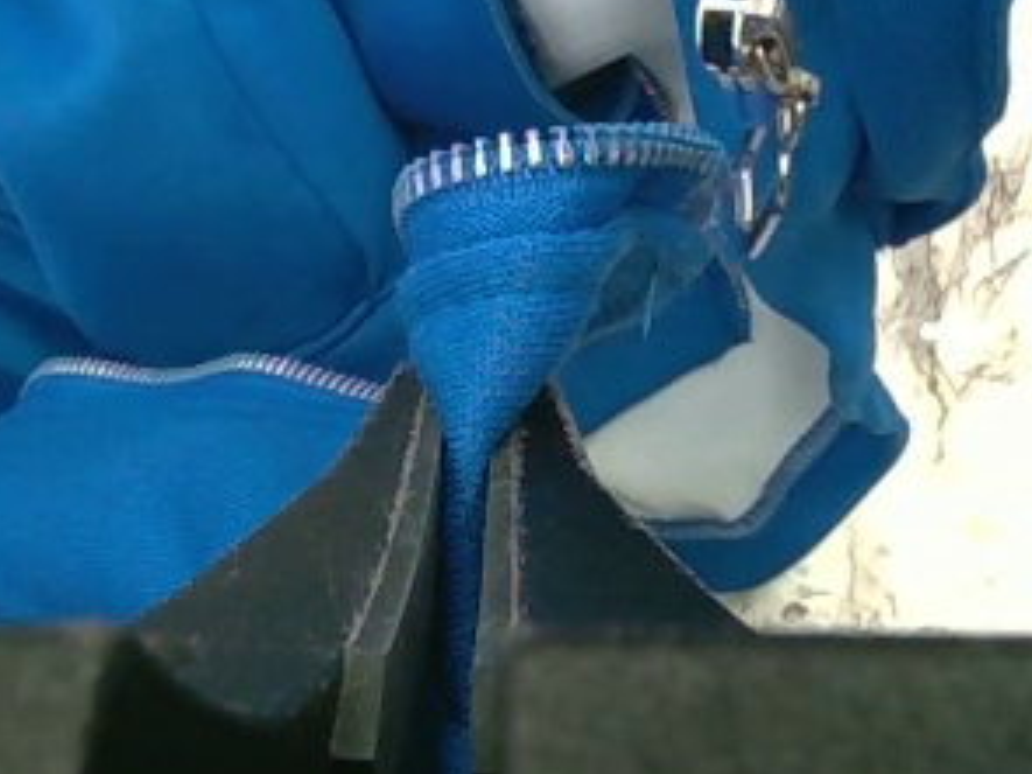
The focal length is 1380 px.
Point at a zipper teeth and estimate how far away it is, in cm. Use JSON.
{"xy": [568, 145], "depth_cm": 12.1}
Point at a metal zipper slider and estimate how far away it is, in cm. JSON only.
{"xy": [746, 33], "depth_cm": 13.8}
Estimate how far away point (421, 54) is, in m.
0.361
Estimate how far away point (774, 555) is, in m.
0.407
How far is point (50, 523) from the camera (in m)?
0.201
